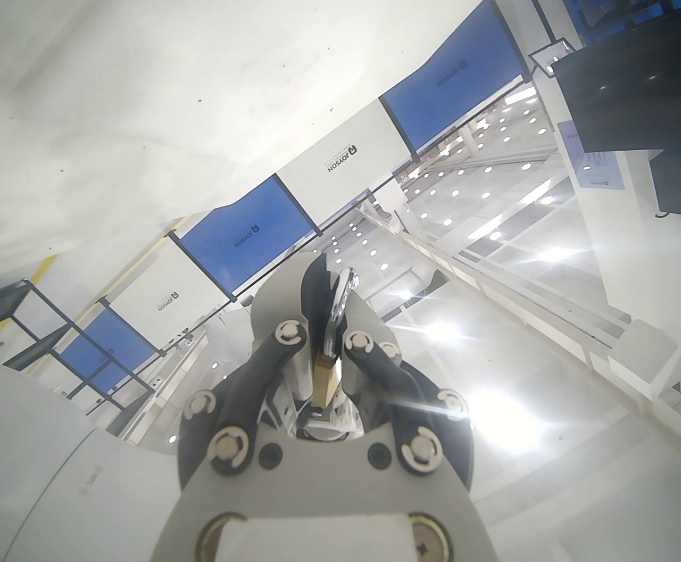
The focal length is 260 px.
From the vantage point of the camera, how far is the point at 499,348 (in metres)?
4.974

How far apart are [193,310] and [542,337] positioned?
6129 millimetres

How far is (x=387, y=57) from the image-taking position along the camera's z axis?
33.7 cm

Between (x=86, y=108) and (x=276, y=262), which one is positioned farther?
(x=276, y=262)

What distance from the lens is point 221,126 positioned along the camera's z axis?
207 millimetres

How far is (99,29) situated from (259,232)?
3310 millimetres

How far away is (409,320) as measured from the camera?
620.4 cm

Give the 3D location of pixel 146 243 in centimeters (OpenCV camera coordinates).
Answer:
(-226.3, -47.4, 305.3)

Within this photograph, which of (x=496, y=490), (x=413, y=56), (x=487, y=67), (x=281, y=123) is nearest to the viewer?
(x=281, y=123)

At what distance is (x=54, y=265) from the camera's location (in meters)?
1.733

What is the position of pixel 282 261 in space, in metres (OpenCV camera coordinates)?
(-0.635, -0.272, 3.382)

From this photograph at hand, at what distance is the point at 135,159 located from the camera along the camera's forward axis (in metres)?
0.167

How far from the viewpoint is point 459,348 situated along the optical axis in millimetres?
5360

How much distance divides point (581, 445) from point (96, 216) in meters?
6.218

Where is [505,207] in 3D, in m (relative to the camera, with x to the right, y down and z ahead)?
(3.751, -1.592, 5.341)

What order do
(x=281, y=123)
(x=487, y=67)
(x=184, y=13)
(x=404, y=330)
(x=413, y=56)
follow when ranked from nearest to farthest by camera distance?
(x=184, y=13) → (x=281, y=123) → (x=413, y=56) → (x=487, y=67) → (x=404, y=330)

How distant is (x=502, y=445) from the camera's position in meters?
4.407

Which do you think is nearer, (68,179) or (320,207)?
(68,179)

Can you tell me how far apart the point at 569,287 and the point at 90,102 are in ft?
19.015

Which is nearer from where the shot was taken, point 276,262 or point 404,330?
point 276,262

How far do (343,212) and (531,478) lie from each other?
17.913ft

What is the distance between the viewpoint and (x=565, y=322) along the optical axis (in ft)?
13.306

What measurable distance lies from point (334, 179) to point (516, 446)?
5.430m
